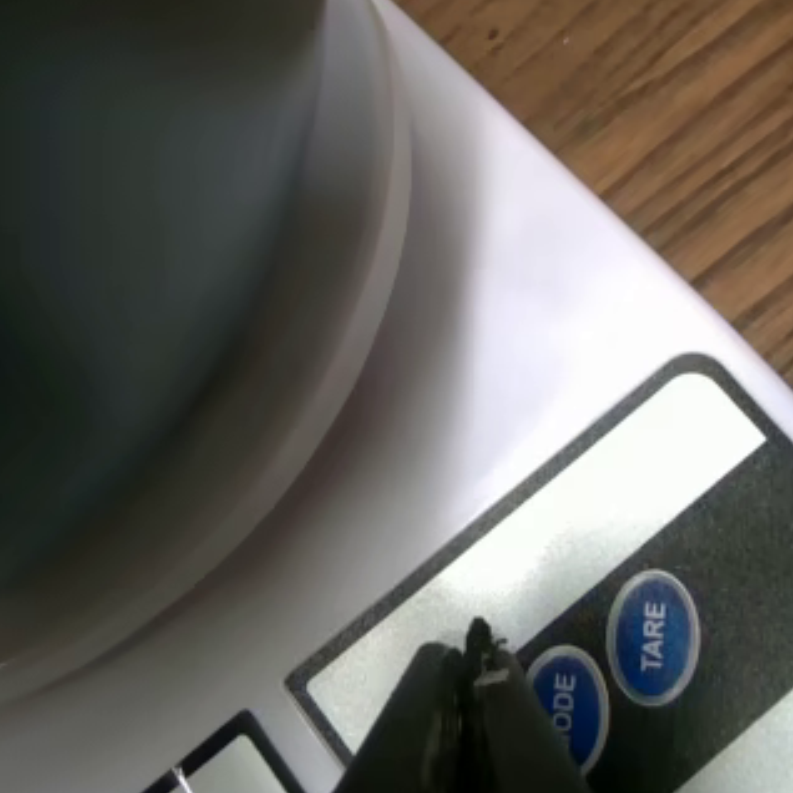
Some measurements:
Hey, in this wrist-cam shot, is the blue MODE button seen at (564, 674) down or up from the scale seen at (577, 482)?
down
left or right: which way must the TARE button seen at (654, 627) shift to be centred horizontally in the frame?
left
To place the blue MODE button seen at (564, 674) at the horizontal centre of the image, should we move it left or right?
left
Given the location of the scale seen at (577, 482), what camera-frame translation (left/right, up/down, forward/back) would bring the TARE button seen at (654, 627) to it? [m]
left: 0.009 meters, up: 0.017 meters, forward: 0.005 meters
